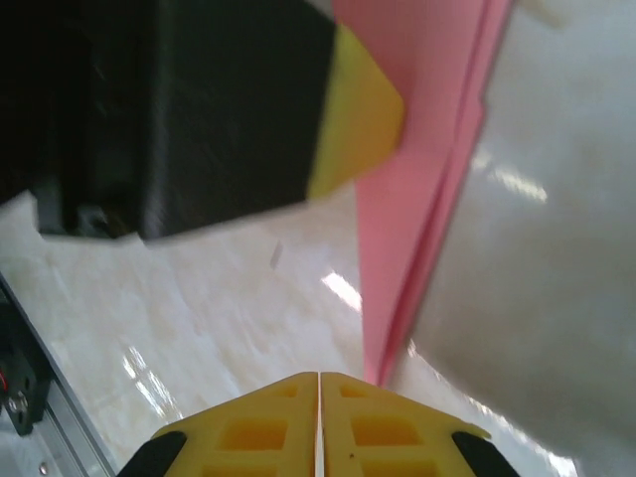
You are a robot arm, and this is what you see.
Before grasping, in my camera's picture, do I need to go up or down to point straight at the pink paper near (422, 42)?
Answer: up
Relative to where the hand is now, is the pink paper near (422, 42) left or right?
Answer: right
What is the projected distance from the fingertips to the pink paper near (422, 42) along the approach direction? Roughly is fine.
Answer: about 0.05 m
